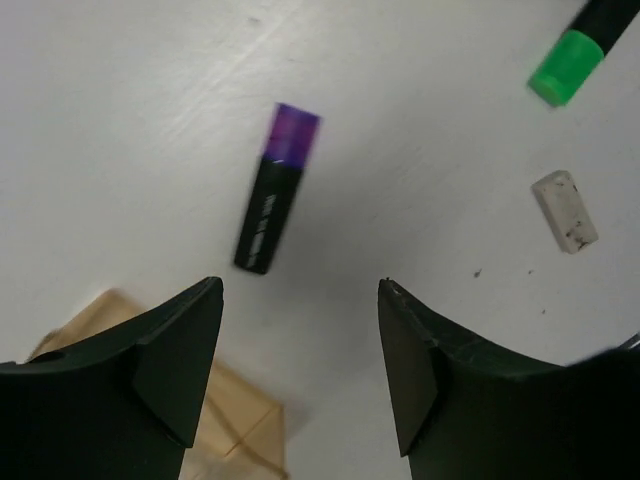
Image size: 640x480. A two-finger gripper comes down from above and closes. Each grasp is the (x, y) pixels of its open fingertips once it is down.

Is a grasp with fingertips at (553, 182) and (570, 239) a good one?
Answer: No

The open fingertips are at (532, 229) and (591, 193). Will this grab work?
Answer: Yes

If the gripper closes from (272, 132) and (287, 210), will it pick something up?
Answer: No

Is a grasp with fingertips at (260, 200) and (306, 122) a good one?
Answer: No

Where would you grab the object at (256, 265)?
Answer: [[234, 180], [311, 205]]

